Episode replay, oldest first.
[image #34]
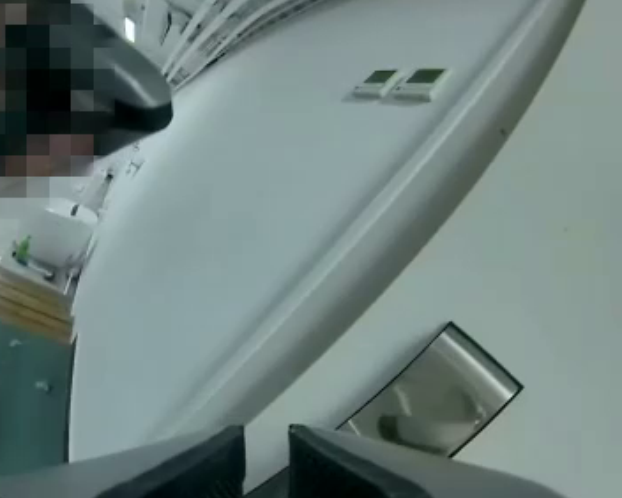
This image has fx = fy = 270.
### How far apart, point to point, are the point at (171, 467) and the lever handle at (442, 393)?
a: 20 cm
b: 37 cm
a

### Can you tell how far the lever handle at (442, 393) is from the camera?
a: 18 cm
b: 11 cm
a

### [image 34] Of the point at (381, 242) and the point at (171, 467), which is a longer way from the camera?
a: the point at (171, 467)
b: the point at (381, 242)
b

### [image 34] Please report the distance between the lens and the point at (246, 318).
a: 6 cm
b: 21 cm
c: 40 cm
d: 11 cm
c

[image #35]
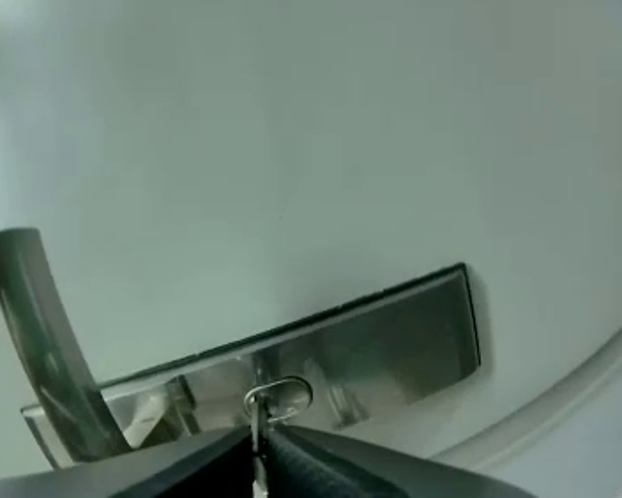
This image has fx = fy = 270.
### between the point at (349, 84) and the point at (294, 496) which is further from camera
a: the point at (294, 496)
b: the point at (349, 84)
b

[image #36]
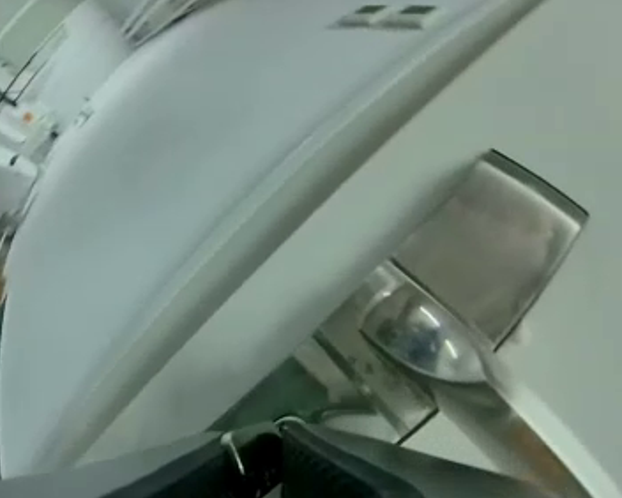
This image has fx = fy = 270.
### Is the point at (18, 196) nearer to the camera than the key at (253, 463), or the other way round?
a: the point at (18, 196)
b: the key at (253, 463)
b

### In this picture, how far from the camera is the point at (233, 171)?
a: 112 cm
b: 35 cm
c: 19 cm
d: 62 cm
b

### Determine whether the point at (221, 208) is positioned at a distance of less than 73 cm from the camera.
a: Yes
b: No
a

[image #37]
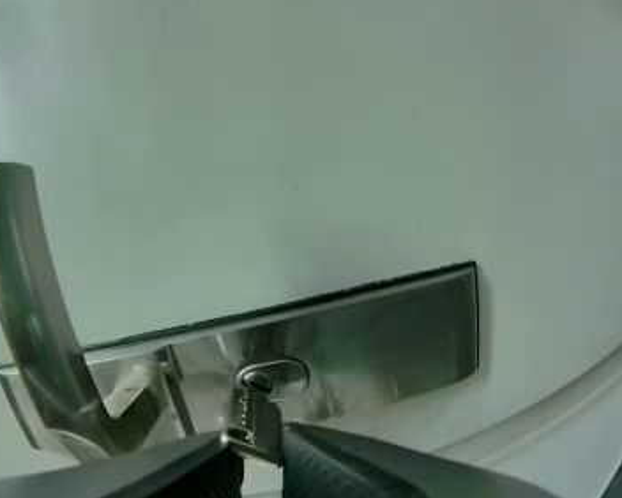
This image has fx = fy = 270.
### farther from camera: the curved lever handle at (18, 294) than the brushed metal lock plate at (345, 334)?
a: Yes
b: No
b

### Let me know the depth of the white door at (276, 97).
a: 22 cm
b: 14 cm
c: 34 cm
b

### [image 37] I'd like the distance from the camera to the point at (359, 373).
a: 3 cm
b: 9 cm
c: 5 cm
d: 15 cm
d

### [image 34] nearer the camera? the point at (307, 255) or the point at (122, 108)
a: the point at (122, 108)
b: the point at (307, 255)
a

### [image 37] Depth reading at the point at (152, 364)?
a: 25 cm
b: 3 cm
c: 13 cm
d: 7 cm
c

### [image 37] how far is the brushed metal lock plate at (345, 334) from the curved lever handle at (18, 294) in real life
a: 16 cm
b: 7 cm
a

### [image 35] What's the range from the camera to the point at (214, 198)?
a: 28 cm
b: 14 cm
b

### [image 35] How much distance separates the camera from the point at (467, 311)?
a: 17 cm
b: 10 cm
a

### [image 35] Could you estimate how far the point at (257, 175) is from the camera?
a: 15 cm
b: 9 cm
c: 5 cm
a

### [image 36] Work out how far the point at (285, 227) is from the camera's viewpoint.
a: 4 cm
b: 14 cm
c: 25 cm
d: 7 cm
c

